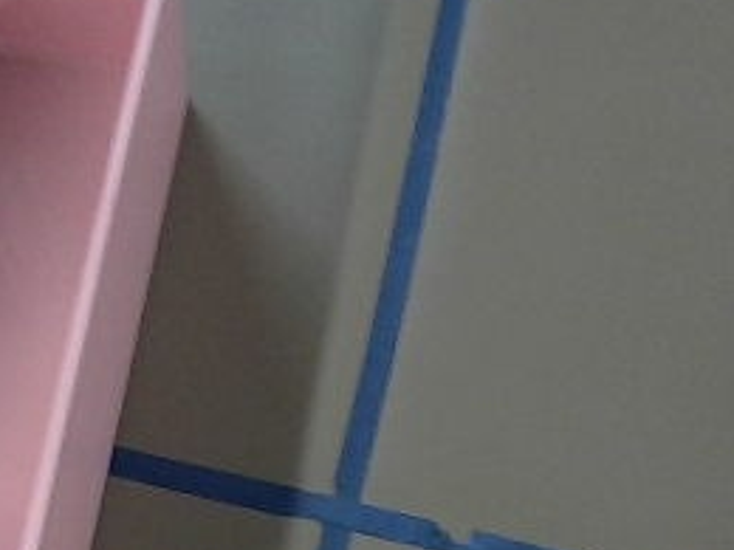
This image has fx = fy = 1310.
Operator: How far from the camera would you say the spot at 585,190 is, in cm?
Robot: 46.1 cm
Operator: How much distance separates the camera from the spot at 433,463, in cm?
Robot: 42.9 cm
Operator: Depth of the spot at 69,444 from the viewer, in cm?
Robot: 33.5 cm
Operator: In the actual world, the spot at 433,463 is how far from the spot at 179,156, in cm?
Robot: 14.0 cm
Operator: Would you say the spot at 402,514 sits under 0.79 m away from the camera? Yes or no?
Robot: yes
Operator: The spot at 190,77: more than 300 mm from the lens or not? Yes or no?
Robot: yes
